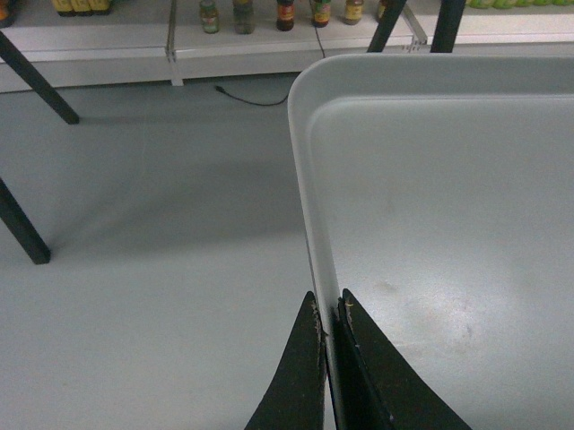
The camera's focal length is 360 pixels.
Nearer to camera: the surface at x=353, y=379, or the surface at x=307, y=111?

surface at x=353, y=379

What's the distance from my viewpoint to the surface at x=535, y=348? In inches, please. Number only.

4.0

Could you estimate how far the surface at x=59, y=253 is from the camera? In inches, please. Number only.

39.0

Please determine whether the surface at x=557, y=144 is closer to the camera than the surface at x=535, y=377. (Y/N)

N

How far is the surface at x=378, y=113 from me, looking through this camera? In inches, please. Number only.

5.9

